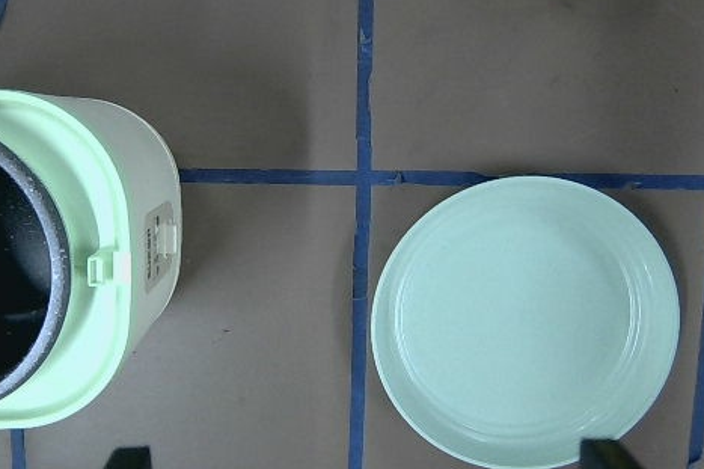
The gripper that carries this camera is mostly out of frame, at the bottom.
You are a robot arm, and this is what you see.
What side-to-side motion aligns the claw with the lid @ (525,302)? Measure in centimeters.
13.4cm to the right, approximately.
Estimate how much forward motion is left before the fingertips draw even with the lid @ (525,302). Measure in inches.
12.3in ahead.
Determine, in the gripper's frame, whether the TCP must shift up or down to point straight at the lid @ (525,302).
You'd move down.
